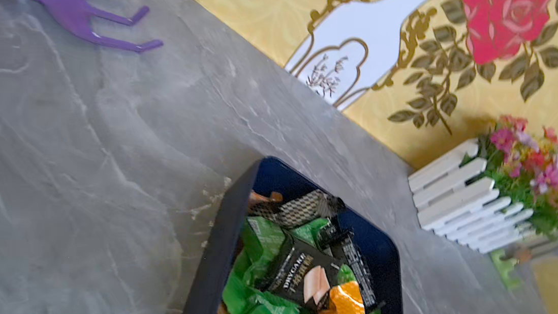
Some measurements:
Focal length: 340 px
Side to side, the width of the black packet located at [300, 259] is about 42 mm.
